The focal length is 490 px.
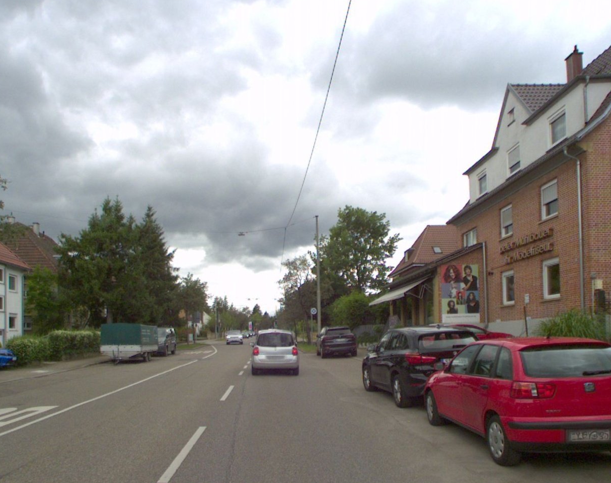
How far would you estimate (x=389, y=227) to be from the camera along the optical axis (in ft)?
163

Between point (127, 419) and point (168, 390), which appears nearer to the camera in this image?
point (127, 419)

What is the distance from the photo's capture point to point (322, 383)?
44.1 feet

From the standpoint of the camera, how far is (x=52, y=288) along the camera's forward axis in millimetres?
38781

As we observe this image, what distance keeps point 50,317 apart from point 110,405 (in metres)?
35.6

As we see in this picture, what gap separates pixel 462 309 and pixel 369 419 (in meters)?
19.6

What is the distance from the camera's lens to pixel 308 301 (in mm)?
48642

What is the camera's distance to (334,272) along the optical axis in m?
46.7

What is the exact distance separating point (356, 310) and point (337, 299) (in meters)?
6.10

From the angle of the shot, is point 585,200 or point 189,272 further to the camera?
point 189,272

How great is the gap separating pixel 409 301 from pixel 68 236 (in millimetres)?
30136

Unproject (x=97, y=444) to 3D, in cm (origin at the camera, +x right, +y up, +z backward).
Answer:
(-282, -268, -604)

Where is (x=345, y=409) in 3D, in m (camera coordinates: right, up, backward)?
(0.73, -3.15, -8.96)

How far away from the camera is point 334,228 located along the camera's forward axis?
162ft

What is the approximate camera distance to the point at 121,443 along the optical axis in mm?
6100

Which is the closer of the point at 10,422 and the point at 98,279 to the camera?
the point at 10,422

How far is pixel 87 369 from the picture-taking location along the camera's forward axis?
2019cm

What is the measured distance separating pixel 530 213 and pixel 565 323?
458 inches

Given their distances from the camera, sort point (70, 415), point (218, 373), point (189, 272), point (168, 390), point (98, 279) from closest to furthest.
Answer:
point (70, 415) < point (168, 390) < point (218, 373) < point (98, 279) < point (189, 272)

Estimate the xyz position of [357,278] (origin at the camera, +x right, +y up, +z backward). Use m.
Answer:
(5.06, -3.84, -50.33)

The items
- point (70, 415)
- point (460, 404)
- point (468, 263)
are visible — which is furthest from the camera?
point (468, 263)

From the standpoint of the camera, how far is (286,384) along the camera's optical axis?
43.4 feet

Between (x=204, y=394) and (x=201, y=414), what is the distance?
2.82m
